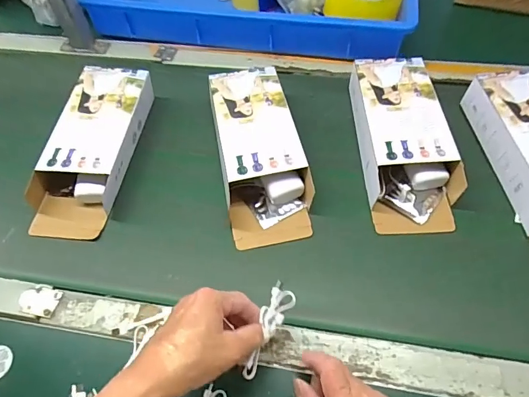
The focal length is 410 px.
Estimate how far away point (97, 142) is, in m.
0.518
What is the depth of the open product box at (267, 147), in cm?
53.6
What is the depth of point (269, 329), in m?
0.365
